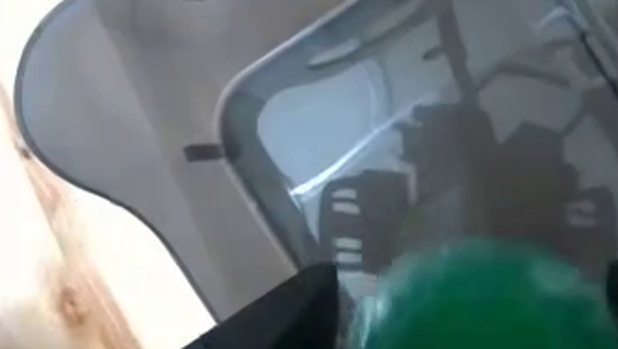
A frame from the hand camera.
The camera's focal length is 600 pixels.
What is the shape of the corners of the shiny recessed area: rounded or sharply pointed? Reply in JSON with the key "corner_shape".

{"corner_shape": "rounded"}

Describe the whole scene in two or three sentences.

A grey, glossy tray-like object with a curved outer edge rests on a light wooden surface, and dark reflections or shadows show in its recessed area. A blurry green object is at the bottom of the view, next to black parts that look like a gripper.

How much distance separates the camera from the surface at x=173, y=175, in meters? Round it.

Seen from the camera, the surface at x=173, y=175 lies at a depth of 0.21 m.

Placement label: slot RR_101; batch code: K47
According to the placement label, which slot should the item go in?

The item should go in slot RR_101.

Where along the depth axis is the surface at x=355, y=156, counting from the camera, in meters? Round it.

From where the picture was taken, the surface at x=355, y=156 is about 0.20 m away.

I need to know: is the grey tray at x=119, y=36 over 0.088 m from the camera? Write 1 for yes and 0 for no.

1

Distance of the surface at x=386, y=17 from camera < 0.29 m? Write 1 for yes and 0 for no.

1

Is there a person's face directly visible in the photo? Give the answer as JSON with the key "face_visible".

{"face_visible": false}

